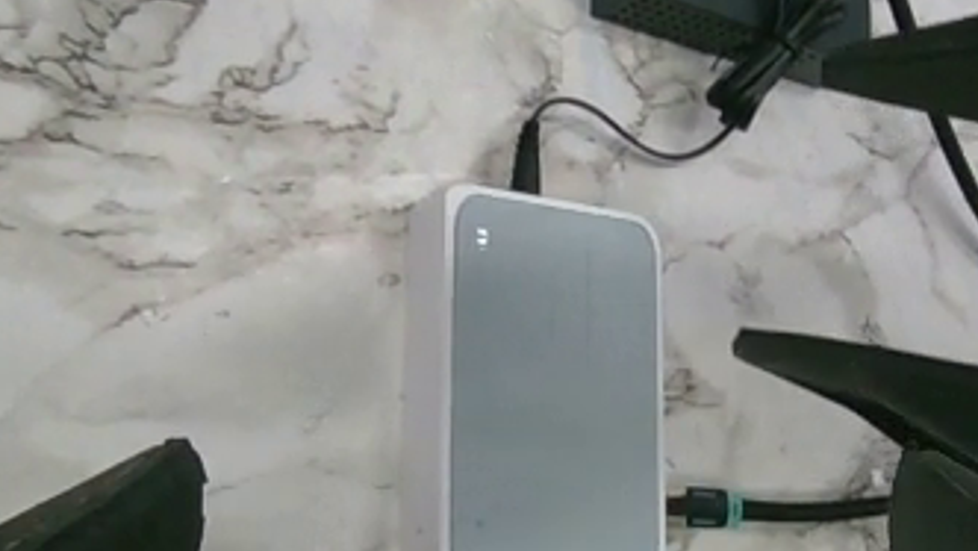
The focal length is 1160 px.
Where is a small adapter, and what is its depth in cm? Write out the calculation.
Pixel: (537, 343)
Edge pixels: (405, 388), (661, 388)
Size in pixels = 661 − 405 = 256 px
True size ≈ 7.2 cm
Depth = focal length × true size / size in pixels = 1160 × 7.2 / 256 = 32.6 cm
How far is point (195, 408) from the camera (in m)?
0.271
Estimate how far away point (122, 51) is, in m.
0.271
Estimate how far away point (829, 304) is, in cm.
40.0
